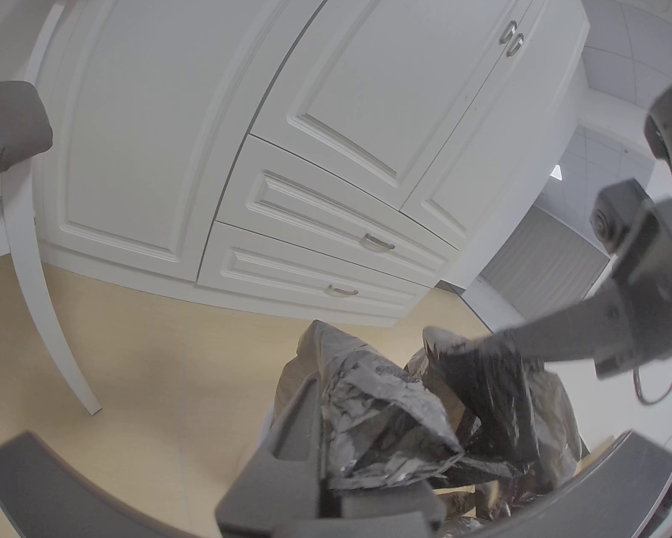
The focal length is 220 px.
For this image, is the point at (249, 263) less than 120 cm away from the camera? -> yes
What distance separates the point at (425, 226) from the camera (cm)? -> ~61.6 cm
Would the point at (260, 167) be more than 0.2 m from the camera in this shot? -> yes
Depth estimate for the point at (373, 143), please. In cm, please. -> ~41.2 cm
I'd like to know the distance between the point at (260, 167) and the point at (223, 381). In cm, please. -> ~45.0 cm
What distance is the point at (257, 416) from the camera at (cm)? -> ~39.4 cm
